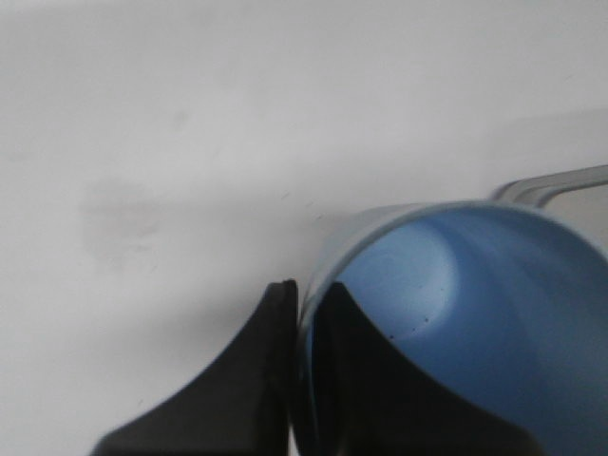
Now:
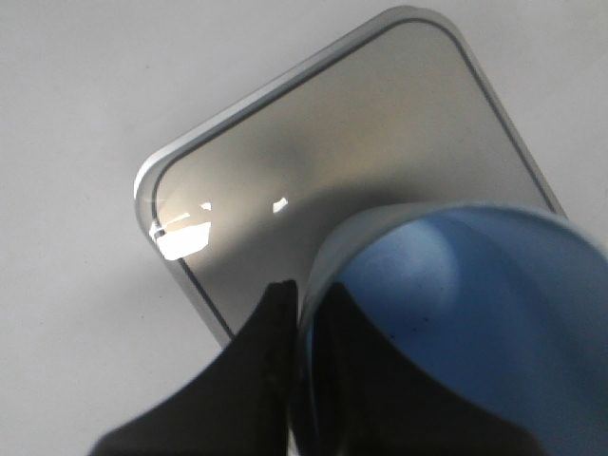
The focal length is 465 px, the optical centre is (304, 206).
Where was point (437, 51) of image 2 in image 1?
out of view
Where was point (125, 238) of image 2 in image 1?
hidden
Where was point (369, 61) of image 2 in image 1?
out of view
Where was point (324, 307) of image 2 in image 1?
on the gripper
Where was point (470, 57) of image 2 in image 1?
out of view
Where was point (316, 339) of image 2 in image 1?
on the gripper
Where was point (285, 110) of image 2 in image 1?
out of view
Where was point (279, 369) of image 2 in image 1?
on the gripper
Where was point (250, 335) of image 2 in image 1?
on the gripper
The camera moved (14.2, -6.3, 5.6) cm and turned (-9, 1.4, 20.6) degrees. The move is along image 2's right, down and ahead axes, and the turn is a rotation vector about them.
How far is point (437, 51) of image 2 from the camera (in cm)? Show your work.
Match in image 1: out of view, so can't triangulate
Depth ~ 17.9 cm
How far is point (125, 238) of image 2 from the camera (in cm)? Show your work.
Match in image 1: hidden, so can't triangulate
Depth ~ 20.5 cm
